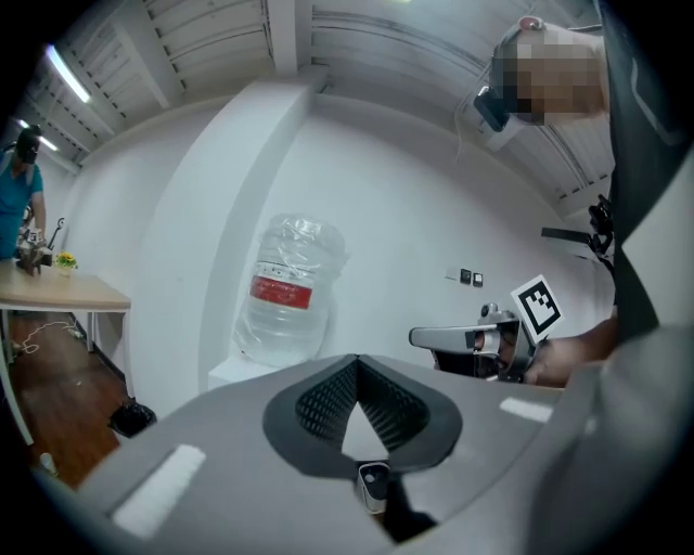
Q1. Checking: how far is pixel (x=495, y=229) from my camera right now?
1. 84.2 in
2. 43.9 in
A1. 2.

Q2. Depth estimate for pixel (x=414, y=223), please.
1. 68.9 in
2. 38.6 in
A2. 2.

Q3. From the camera, how far is pixel (x=249, y=218)?
1. 28.9 in
2. 20.6 in
A3. 1.

Q4. Okay, pixel (x=420, y=357) versus pixel (x=343, y=364): which one's closer to the camera?
1. pixel (x=420, y=357)
2. pixel (x=343, y=364)
A4. 2.

Q5. Looking at this photo, what's the depth of pixel (x=297, y=345)?
1. 8.6 in
2. 16.6 in
A5. 2.

Q6. What's the distance from my viewpoint to pixel (x=266, y=307)?
1. 10.7 in
2. 15.4 in
A6. 2.

